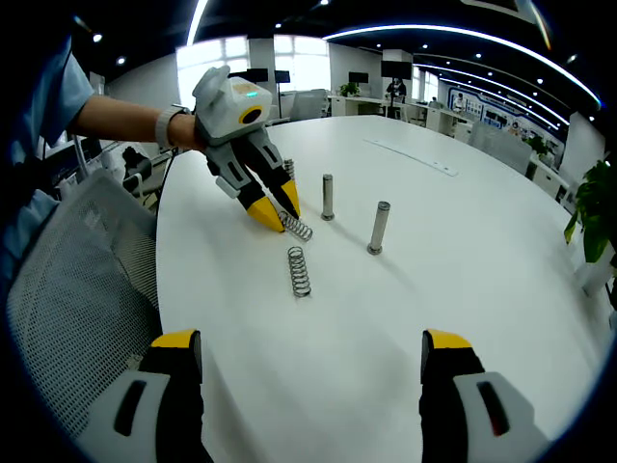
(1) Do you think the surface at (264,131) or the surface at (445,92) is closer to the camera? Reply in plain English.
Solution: Of the surface at (264,131) and the surface at (445,92), the one in front from the camera's view is the surface at (264,131).
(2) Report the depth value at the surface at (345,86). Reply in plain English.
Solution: The z-distance from the camera to the surface at (345,86) is 3.257 metres.
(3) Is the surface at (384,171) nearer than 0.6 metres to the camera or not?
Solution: Yep
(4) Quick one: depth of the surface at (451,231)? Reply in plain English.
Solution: The distance from the camera to the surface at (451,231) comes out to 0.238 metres.
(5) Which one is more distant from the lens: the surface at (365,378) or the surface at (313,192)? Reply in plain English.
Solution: In this photo, of the surface at (365,378) and the surface at (313,192), the more distant one is the surface at (313,192).
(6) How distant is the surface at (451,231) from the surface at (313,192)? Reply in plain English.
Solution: As the crow flies, the surface at (313,192) to the surface at (451,231) is 0.219 metres.
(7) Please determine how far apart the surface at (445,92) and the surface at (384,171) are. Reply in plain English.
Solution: The estimated distance from the surface at (384,171) to the surface at (445,92) is 7.570 metres.
